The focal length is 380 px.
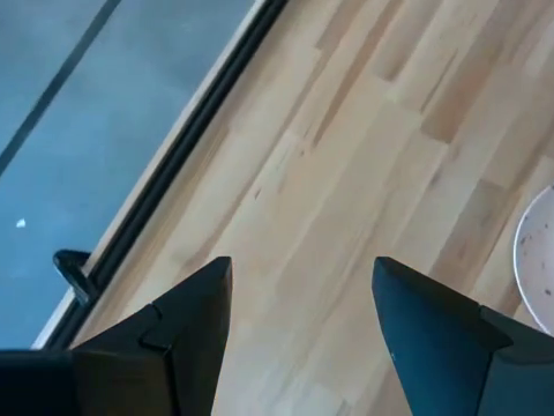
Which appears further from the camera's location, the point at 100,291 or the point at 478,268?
the point at 100,291

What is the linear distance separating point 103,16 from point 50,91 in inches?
17.66

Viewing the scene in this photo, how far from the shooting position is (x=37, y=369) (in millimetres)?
34

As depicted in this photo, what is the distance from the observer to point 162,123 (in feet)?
5.227

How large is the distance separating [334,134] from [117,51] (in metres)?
1.651

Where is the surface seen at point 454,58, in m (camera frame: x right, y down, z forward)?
(0.215, -0.182, 0.452)

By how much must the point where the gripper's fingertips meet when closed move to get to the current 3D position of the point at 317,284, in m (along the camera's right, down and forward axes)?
(0.036, 0.066, 0.310)

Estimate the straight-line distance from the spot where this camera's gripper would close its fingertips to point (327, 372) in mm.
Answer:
327

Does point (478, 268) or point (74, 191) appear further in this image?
point (74, 191)

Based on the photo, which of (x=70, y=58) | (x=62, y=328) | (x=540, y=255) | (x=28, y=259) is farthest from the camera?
(x=70, y=58)

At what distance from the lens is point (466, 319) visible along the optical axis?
0.226 ft

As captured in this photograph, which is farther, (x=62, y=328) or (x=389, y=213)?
(x=62, y=328)

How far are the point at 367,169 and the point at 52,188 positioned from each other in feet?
5.245

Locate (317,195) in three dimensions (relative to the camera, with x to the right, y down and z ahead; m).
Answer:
(0.049, -0.014, 0.444)

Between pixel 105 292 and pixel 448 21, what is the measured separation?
0.550 meters

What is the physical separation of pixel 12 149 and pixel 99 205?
22.85 inches

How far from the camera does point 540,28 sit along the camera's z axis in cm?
44.0

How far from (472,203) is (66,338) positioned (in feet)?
1.656

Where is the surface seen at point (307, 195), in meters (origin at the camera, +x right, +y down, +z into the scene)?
(0.037, -0.014, 0.447)

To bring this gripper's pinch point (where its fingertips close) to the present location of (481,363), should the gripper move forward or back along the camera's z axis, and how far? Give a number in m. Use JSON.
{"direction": "back", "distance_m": 0.048}

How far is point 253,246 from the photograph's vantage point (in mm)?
445

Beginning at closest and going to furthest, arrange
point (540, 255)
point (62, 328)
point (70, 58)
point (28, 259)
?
point (540, 255) → point (62, 328) → point (28, 259) → point (70, 58)

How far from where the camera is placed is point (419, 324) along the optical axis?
0.080 meters

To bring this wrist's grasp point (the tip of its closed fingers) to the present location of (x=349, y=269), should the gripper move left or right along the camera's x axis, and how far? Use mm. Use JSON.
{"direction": "right", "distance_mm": 70}

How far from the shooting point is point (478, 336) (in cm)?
6.3

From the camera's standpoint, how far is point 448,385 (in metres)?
0.070

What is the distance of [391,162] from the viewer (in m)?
0.436
